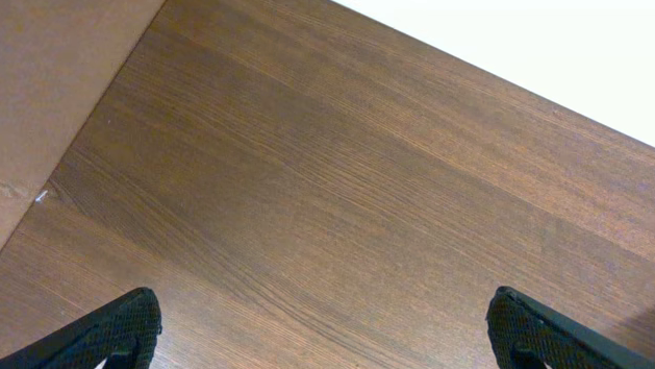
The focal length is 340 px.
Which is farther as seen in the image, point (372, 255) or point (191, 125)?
point (191, 125)

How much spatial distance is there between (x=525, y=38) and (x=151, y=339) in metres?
0.519

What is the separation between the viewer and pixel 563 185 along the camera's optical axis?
0.447 meters

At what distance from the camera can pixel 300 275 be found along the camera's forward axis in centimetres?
42.4

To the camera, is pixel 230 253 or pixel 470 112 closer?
pixel 230 253

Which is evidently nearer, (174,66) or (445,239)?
(445,239)

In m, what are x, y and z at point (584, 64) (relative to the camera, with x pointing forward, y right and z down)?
(0.438, 0.337, -0.158)

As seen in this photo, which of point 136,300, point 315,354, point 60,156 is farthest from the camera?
point 60,156

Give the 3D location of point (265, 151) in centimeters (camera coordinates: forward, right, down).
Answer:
(45.1, -8.3, -4.4)

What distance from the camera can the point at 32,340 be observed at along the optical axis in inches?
16.14

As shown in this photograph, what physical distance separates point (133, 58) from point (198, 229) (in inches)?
10.29

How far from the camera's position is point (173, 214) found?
17.16 inches

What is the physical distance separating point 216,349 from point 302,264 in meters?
0.146

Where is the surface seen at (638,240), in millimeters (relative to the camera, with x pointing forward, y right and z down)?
(435, 405, 73)

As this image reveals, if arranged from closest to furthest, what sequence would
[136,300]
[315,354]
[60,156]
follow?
[136,300], [315,354], [60,156]

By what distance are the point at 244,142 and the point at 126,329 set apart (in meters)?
0.389

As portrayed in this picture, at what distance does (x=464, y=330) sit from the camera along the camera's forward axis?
414 mm

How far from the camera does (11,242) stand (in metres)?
0.429

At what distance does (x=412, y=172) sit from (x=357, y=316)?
0.644 feet

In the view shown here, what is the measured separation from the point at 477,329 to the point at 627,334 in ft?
0.612

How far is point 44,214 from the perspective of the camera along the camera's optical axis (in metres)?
0.435

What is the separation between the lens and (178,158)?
449 millimetres

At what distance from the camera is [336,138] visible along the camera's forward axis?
0.455 m
